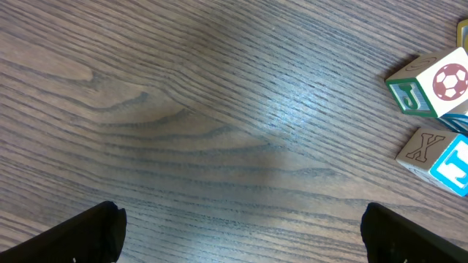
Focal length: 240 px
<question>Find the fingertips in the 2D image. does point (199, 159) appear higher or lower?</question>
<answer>higher</answer>
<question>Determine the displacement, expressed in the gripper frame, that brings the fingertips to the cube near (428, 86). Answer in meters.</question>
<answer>0.113 m to the right, then 0.036 m up, then 0.064 m forward</answer>
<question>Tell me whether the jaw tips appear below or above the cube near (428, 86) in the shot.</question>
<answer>below</answer>
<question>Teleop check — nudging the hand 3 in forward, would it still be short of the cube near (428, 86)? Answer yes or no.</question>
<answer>no</answer>
